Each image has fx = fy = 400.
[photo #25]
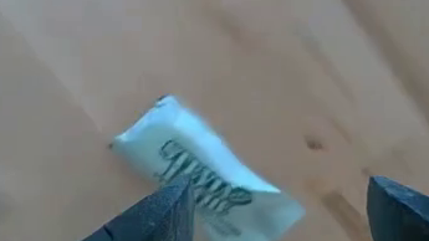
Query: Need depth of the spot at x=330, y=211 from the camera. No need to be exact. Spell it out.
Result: five inches
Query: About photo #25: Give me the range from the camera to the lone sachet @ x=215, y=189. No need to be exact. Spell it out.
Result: five inches
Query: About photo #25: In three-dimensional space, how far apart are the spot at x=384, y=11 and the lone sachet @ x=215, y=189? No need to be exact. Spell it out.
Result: three inches
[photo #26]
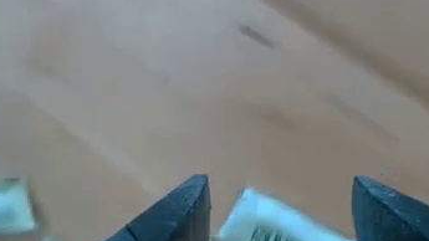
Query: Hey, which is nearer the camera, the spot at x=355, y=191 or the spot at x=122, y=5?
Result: the spot at x=355, y=191
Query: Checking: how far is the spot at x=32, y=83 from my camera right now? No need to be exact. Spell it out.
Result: seven inches
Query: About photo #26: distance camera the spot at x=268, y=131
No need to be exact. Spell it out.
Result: six inches
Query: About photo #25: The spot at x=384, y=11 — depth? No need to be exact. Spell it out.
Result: five inches
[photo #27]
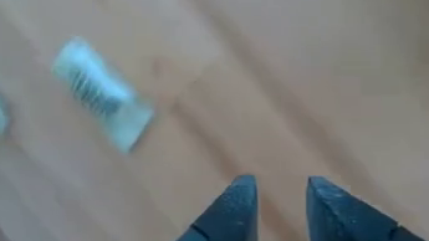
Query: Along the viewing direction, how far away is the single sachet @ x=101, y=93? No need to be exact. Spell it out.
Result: eight inches
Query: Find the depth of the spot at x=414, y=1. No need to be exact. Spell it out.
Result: five inches
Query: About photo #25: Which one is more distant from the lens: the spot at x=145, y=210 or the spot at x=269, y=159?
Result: the spot at x=269, y=159
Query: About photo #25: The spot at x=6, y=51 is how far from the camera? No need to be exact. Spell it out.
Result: five inches
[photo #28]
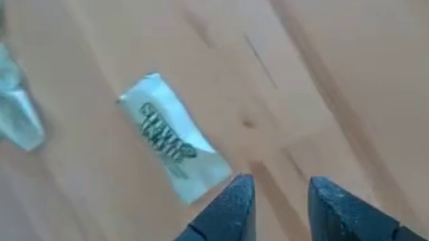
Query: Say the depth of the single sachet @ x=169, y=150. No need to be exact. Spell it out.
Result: seven inches
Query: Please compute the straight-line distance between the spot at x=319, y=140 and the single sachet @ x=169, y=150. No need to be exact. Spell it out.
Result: three inches
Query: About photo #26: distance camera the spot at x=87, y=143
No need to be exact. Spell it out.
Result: seven inches
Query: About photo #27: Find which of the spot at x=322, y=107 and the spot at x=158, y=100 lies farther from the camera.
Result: the spot at x=158, y=100
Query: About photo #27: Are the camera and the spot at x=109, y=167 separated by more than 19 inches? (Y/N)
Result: N
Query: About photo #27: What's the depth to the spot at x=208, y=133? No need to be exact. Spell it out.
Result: eight inches
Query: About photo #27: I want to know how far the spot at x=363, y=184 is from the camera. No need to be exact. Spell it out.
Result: six inches
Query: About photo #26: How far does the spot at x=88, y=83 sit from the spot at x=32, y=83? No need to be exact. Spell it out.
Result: one inch
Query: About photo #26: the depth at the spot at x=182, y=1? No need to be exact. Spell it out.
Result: six inches
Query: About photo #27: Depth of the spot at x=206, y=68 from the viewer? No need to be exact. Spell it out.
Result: seven inches
